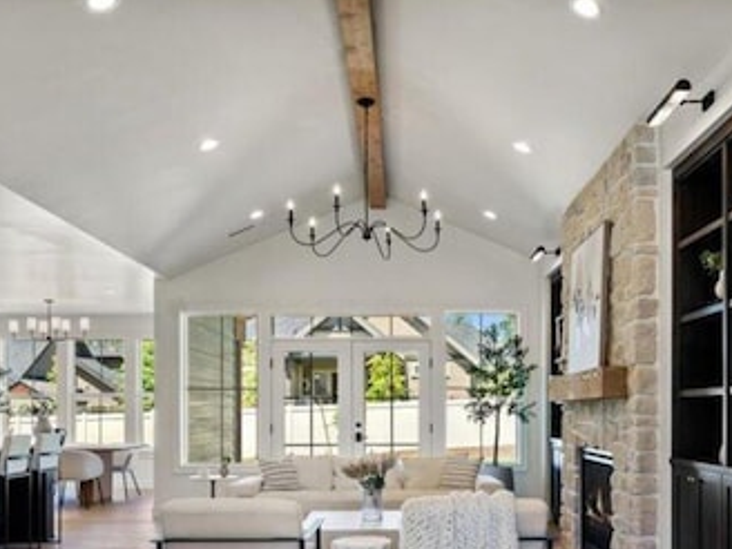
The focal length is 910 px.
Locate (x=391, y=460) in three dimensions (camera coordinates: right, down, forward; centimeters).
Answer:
(17, 126, 605)

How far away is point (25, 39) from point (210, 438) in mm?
6517

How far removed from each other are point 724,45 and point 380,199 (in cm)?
546

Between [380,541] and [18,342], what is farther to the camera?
[18,342]

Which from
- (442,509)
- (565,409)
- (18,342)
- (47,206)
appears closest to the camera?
(442,509)

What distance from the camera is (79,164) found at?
5861mm

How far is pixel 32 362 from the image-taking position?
13.2 meters

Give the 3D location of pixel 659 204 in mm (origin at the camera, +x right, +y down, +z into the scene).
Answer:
(1719, -398, 5565)

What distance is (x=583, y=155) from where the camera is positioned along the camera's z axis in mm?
6484

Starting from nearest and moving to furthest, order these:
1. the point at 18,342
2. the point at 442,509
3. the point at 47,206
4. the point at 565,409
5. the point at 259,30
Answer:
1. the point at 442,509
2. the point at 259,30
3. the point at 47,206
4. the point at 565,409
5. the point at 18,342

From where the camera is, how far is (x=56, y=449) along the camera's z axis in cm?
808

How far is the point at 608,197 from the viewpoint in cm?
642

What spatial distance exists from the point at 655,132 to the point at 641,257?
2.41 feet

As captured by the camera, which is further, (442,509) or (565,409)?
(565,409)

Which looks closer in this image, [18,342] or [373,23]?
[373,23]

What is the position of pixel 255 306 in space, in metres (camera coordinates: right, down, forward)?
(-1.25, 0.37, 10.15)

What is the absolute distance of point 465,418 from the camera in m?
10.1

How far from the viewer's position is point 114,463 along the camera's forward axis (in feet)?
37.9

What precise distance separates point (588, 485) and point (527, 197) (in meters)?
2.48

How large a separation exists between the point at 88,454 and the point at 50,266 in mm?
2987

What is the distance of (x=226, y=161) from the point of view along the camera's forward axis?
711 cm

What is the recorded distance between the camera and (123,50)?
4777 millimetres

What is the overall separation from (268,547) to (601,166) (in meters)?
3.72
